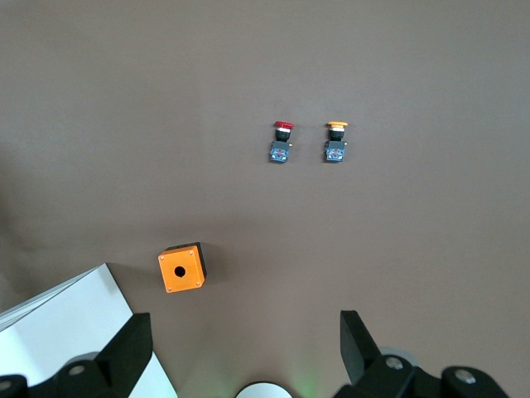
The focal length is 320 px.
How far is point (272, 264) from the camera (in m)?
0.690
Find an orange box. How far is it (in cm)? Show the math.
Pixel: (180, 261)
Endpoints: (177, 245), (187, 289)
Apparent size = √((187 - 177)² + (289 - 245)²) = 45 px
True size ≈ 8.9 cm
Depth = focal length · true size / apparent size = 320 · 8.9 / 45 = 63.3 cm
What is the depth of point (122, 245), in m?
0.684
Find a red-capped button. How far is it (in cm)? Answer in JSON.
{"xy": [284, 124], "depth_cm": 62.7}
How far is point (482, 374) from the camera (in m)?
0.096
